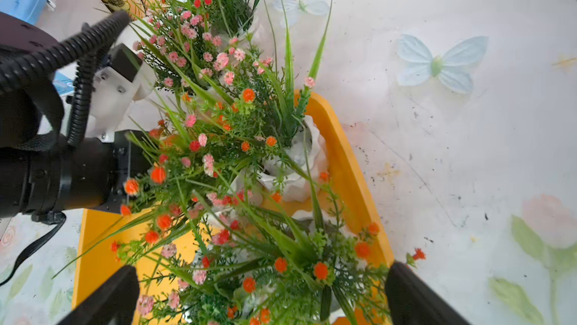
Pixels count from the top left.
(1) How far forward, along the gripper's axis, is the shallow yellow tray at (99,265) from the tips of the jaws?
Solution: about 17.4 centimetres
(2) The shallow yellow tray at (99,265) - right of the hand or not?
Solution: no
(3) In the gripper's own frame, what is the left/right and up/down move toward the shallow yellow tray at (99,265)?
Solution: left: 22.3 centimetres; down: 22.7 centimetres
